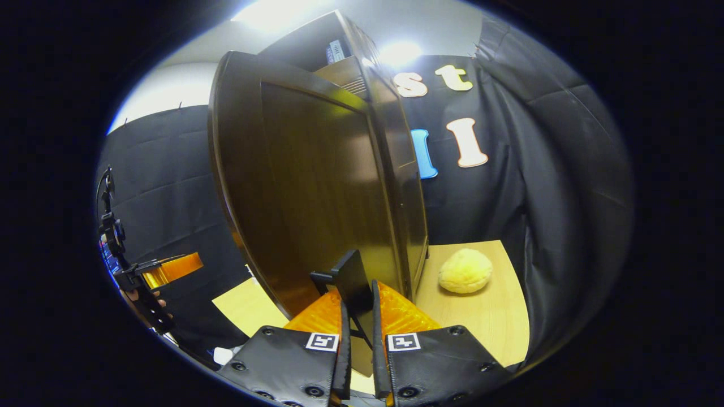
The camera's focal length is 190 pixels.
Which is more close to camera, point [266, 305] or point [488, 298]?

point [488, 298]

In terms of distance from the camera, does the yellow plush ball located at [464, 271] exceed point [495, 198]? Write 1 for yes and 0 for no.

0

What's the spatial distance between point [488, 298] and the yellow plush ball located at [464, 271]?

roughly 14.0 cm

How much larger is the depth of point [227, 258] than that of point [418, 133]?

roughly 15.3 cm

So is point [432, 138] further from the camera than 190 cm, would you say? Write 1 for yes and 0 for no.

0

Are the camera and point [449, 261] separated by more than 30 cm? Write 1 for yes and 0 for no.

1

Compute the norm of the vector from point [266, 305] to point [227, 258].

roughly 80.7 cm

